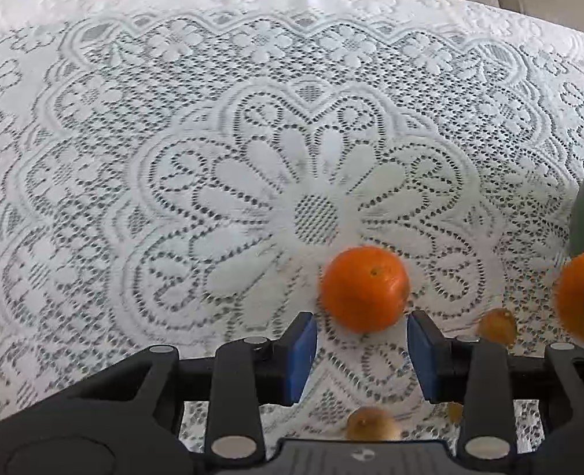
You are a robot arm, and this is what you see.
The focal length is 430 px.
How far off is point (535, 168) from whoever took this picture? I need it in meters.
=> 0.309 meters.
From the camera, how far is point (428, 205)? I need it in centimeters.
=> 28.2 centimeters.
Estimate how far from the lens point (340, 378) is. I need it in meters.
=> 0.228 meters.
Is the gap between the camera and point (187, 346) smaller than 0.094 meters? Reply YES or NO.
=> NO.
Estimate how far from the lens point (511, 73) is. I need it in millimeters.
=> 363 millimeters.
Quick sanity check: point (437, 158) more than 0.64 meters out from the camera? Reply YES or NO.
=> NO.
